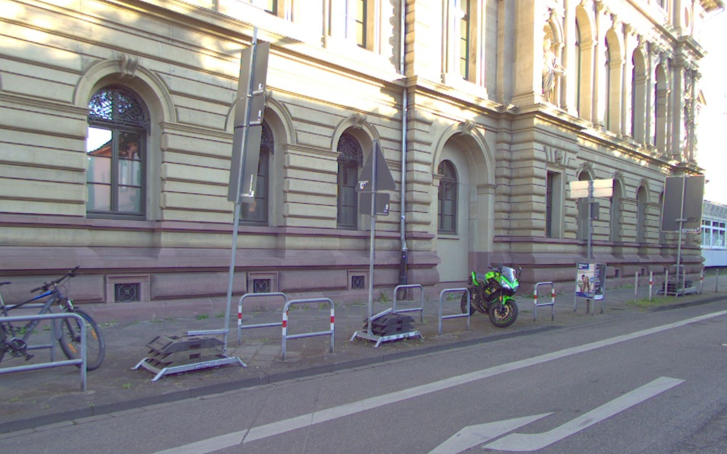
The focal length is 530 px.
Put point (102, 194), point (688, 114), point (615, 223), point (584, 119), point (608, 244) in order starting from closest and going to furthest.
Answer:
point (102, 194) < point (584, 119) < point (608, 244) < point (615, 223) < point (688, 114)

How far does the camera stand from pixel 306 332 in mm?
8564

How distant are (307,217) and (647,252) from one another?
65.2ft

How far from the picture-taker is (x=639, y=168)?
2479cm

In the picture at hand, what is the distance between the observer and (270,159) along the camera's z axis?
12263 millimetres

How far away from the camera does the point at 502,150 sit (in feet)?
58.1

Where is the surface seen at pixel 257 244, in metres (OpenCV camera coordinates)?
(-2.38, 0.38, 11.74)

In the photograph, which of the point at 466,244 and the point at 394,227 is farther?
the point at 466,244

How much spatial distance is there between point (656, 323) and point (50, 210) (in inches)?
478

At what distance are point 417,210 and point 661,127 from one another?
2031 centimetres

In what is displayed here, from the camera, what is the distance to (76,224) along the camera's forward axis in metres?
8.57

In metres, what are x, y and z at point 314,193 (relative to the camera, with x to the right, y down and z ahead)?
(-1.19, -0.75, 12.55)

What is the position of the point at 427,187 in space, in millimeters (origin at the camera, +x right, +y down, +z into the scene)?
(1729, -1036, 15139)

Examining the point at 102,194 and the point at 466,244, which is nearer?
the point at 102,194

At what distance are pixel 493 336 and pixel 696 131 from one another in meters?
27.2

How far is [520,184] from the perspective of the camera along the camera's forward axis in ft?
58.6

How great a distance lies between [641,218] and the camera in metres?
26.3

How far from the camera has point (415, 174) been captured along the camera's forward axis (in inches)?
578

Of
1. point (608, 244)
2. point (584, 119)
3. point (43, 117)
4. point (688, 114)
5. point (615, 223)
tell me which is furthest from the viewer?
point (688, 114)

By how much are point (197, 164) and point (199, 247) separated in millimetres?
1576

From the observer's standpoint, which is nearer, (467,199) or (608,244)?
(467,199)

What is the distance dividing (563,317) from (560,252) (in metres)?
6.25

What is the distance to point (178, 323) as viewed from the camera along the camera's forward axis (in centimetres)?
888
